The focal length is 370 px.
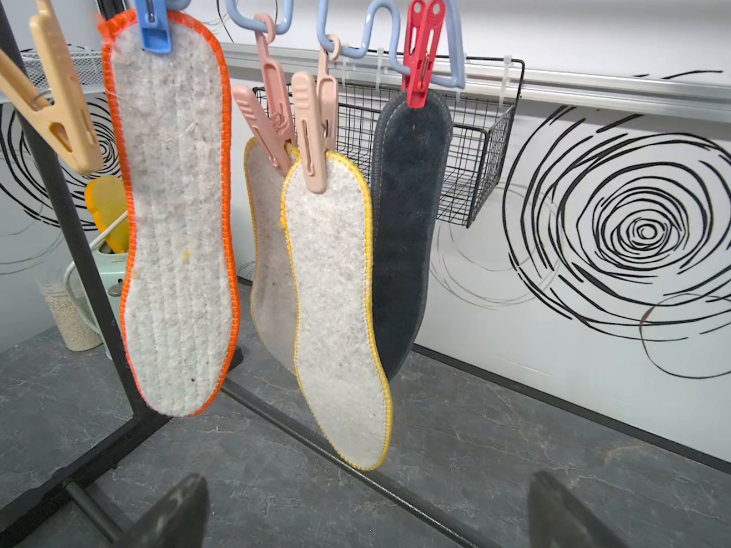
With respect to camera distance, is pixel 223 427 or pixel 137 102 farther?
pixel 223 427

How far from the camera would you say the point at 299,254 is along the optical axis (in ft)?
0.72

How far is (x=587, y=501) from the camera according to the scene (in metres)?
0.42

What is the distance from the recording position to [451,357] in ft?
2.10

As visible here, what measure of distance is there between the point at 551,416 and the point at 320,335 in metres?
0.44

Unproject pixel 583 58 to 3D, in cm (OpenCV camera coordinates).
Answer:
(23.7, -21.8, 40.1)

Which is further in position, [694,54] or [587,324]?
[587,324]

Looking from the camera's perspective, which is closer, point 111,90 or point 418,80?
point 111,90

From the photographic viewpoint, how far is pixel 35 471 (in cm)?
44.8

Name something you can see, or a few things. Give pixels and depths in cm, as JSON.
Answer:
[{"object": "white orange-edged insole", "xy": [176, 219], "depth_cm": 18.5}]

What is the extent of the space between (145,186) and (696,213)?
54.4cm

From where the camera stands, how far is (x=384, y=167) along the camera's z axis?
0.717 ft

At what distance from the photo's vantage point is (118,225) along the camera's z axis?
0.57 metres

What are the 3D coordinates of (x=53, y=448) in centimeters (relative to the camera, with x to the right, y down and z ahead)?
(-39.5, 20.6, 47.4)

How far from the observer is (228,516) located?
40.9 cm

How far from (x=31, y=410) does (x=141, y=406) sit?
18.4 centimetres

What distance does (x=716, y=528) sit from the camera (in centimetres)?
40.1

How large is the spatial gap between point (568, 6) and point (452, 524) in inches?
20.85
